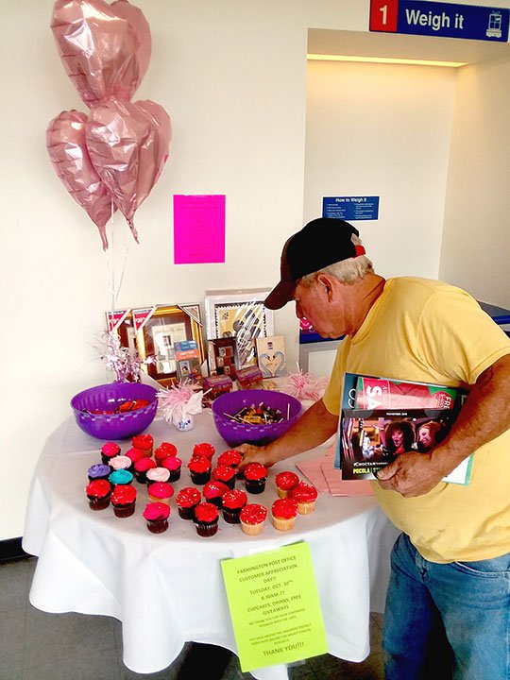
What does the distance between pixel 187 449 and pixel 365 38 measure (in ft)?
6.13

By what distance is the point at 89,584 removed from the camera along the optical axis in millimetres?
1366

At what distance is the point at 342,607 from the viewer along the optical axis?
4.37 ft

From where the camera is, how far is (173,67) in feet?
7.11

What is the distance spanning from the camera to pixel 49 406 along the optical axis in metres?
2.38

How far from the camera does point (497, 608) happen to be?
121 centimetres

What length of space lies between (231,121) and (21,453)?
5.43 ft

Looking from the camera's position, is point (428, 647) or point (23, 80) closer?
point (428, 647)

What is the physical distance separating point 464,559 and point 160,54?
6.52 ft

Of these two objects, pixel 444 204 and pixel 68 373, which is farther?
pixel 444 204

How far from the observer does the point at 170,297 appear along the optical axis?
2414mm

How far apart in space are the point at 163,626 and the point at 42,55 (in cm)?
193

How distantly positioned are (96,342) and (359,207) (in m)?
1.63

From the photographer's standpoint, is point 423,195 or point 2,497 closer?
point 2,497

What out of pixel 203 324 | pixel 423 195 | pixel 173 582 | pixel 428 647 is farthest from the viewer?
pixel 423 195

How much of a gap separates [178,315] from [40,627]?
1317 millimetres

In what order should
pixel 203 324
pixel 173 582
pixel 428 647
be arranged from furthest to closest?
pixel 203 324, pixel 428 647, pixel 173 582

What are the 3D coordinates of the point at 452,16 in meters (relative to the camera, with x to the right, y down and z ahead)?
(0.84, -1.37, 2.39)

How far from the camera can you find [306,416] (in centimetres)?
158

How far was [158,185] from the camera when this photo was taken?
2.26 m

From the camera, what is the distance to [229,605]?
1255 mm

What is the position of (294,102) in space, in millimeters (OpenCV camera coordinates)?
(162, -984, 2334)

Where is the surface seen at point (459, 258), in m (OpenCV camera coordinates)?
(1.17, -0.47, 3.24)
